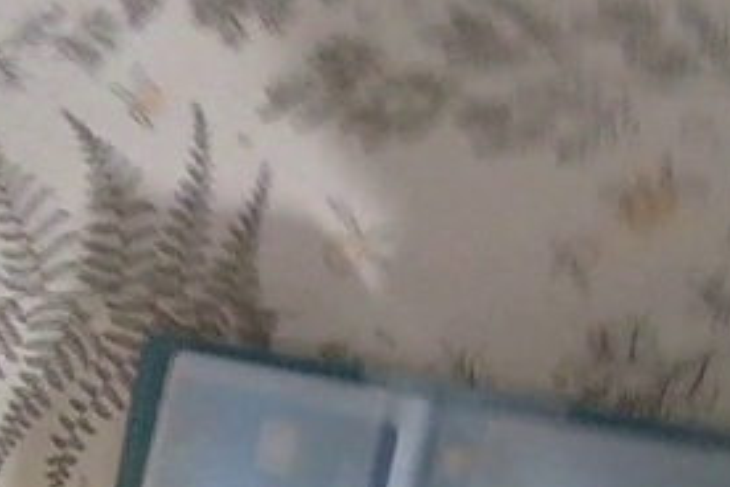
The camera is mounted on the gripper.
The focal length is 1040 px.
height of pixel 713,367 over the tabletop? Roughly 0.000 m
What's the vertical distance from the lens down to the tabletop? Roughly 0.194 m
